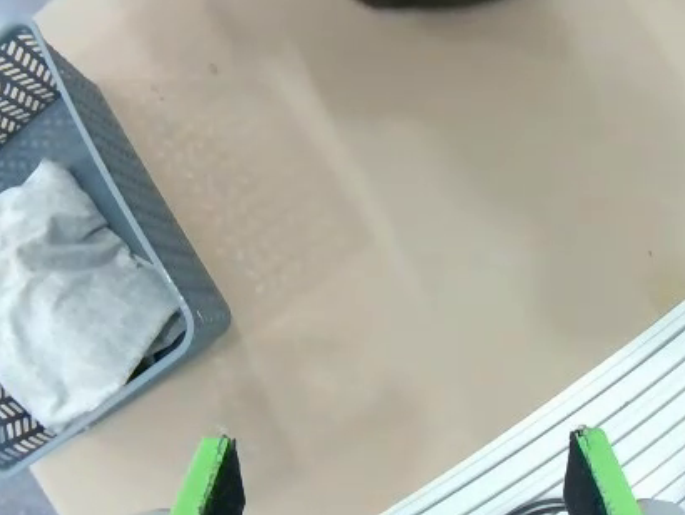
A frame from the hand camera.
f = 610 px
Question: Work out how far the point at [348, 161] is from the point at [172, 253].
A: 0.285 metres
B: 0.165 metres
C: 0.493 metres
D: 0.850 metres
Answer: B

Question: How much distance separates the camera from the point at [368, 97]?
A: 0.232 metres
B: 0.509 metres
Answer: B

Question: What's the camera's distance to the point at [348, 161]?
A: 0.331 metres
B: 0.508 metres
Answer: B

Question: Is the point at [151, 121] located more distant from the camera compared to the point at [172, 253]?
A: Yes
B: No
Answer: A

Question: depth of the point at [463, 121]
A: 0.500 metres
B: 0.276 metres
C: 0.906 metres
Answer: A

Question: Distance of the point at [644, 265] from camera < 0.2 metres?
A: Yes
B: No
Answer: B

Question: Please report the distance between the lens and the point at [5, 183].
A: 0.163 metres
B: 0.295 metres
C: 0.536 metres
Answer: C

